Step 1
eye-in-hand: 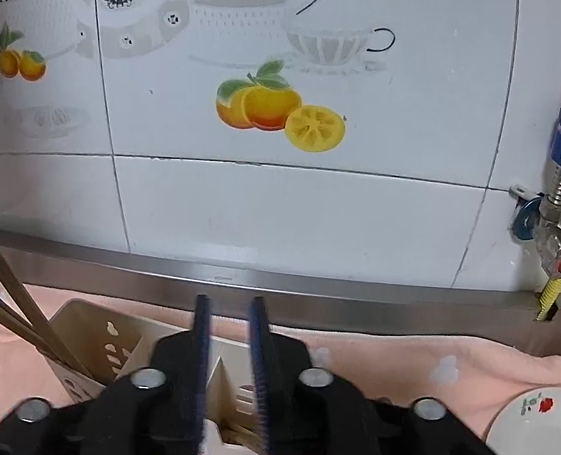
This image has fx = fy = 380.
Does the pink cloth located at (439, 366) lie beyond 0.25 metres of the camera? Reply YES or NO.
YES

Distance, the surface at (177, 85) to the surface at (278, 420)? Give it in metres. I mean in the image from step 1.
0.260 metres

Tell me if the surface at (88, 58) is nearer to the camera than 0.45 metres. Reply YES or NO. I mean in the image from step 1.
YES

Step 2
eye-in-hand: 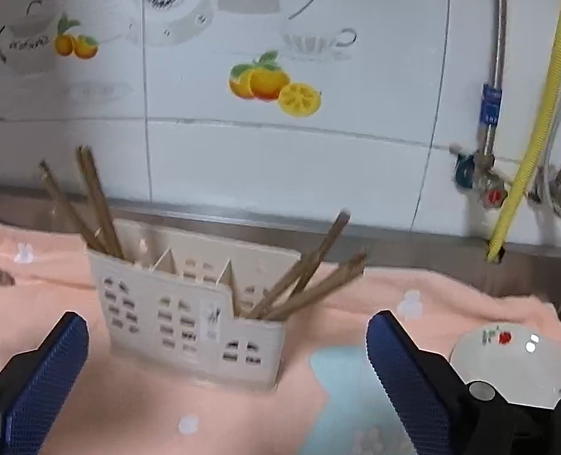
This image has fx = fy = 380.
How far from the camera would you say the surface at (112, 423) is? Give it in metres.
0.299 metres

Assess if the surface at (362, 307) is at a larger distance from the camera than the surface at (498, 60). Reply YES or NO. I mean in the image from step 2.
YES

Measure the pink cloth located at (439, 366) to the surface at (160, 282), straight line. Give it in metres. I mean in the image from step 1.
0.302 metres

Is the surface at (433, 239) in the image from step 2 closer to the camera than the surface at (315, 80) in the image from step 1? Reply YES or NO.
NO

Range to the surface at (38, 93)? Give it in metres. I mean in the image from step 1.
0.276 metres

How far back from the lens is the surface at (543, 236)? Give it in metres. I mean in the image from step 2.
0.434 metres

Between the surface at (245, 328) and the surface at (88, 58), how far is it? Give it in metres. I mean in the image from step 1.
0.285 metres

